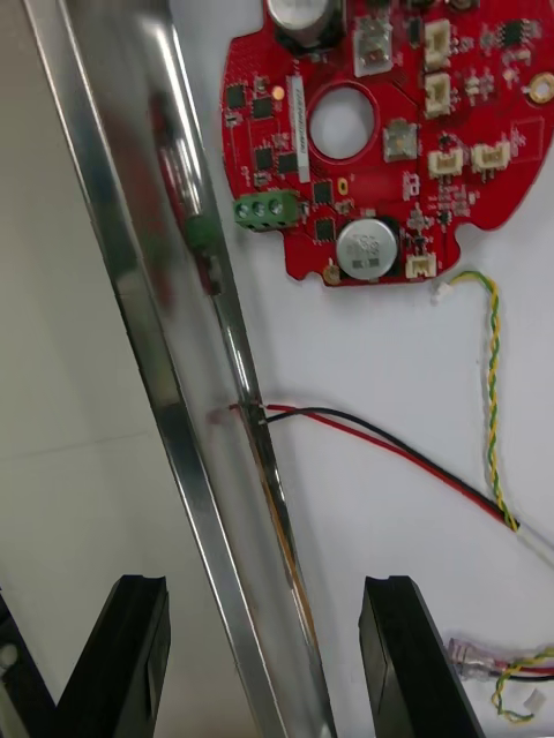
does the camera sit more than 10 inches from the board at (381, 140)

no

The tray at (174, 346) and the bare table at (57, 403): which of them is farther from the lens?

Probably the bare table.

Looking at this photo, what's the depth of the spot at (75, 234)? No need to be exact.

That's 6 inches.

